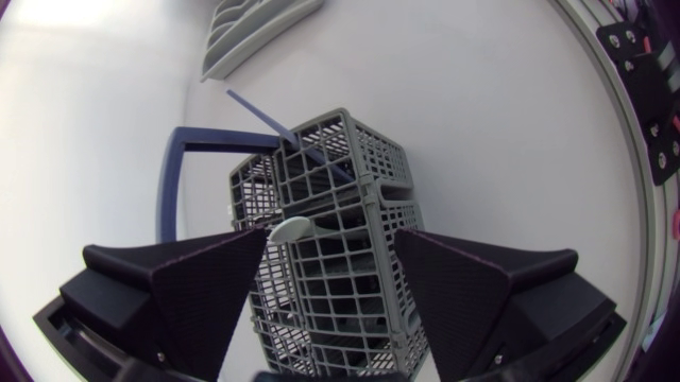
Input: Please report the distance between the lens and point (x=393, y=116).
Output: Approximately 10.3 inches.
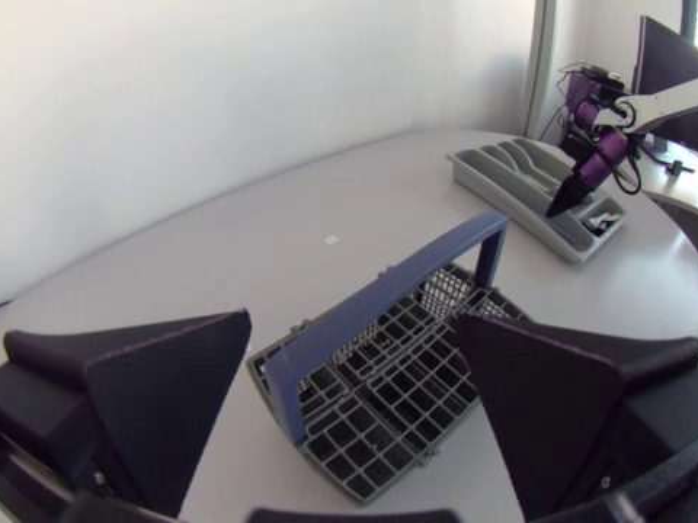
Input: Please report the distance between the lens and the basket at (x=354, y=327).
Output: Approximately 6.6 inches.
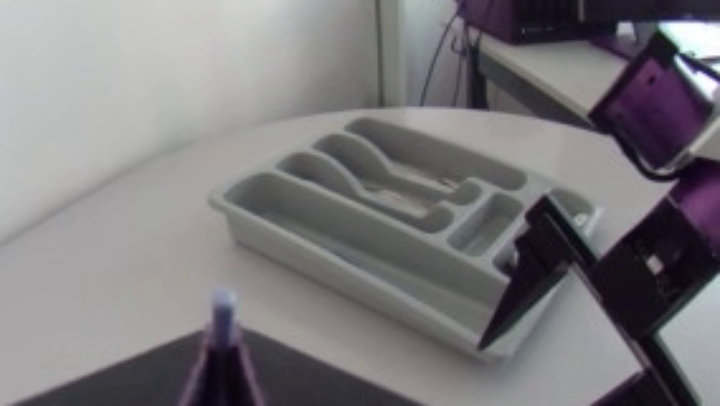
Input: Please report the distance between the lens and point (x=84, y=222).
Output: Approximately 26.6 inches.
